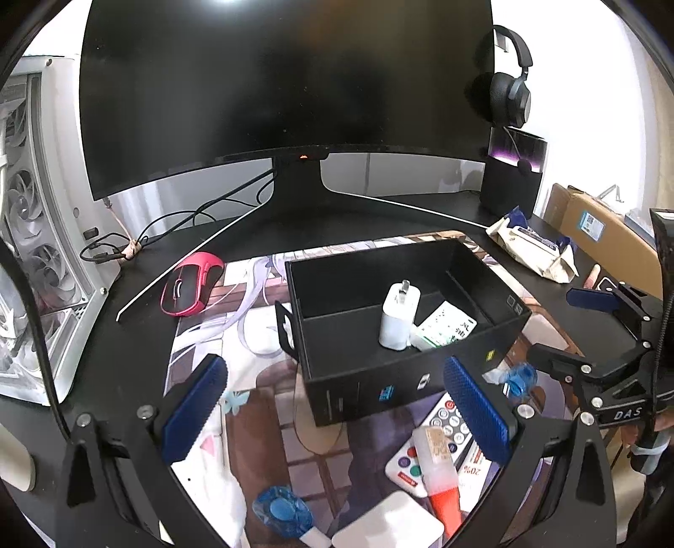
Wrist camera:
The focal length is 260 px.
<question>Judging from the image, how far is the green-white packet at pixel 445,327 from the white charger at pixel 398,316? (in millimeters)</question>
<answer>Roughly 53 mm in a straight line.</answer>
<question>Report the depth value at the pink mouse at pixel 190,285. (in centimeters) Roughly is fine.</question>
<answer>26 cm or so.</answer>
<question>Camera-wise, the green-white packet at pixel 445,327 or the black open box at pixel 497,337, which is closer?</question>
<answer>Closer: the black open box</answer>
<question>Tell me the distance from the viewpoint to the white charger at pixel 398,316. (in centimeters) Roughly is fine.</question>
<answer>About 20 cm from the camera.</answer>
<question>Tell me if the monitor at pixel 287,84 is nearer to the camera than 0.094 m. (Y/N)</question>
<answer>N</answer>
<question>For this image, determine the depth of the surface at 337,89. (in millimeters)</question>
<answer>Estimated at 246 mm.</answer>
